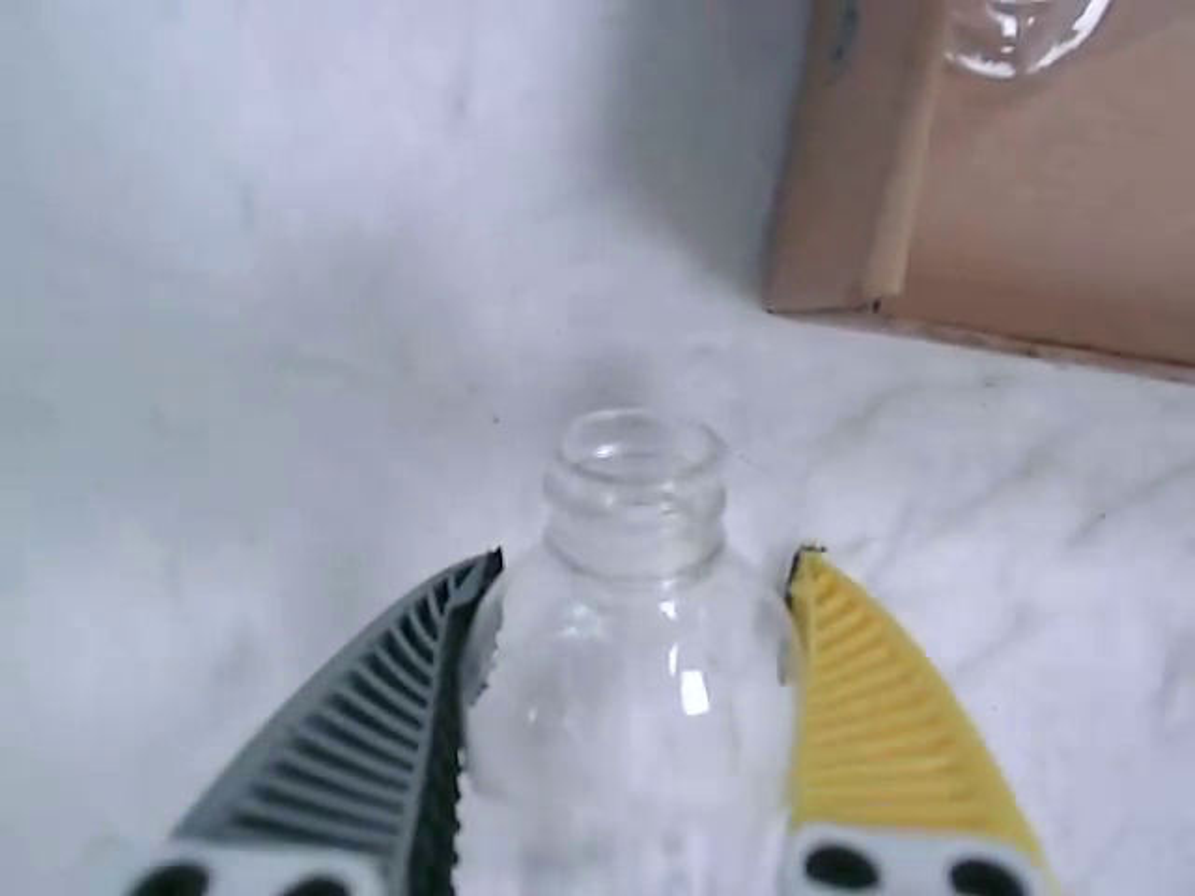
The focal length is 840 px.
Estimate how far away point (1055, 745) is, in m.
0.166
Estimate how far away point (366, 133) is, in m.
0.148
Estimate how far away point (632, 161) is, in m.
0.150
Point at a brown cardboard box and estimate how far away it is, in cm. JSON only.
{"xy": [960, 206], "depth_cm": 15.1}
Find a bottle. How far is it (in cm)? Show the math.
Pixel: (628, 689)
Edges: (466, 650), (792, 657)
Size in pixels = sqrt((792 - 466)^2 + (657 - 650)^2) = 326 px
Actual size: about 4.3 cm
Distance = focal length * actual size / size in pixels = 840 * 4.3 / 326 = 11.1 cm
